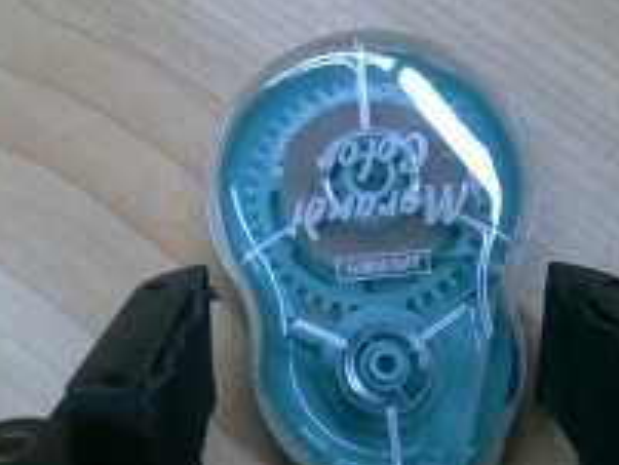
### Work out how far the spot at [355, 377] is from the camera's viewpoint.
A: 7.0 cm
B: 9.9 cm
B

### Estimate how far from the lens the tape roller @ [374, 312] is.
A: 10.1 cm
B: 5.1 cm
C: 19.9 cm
A

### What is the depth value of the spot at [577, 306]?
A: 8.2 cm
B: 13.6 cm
A

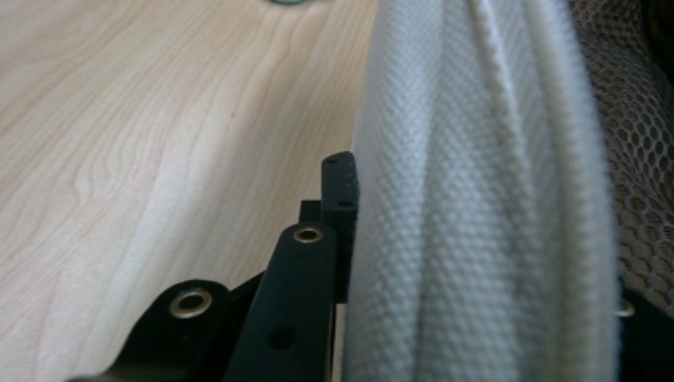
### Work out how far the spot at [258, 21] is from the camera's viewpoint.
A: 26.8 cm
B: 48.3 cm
A

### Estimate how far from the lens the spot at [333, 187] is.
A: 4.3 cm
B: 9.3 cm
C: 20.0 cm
B

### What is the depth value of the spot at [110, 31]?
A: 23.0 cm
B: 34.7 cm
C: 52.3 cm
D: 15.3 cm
A

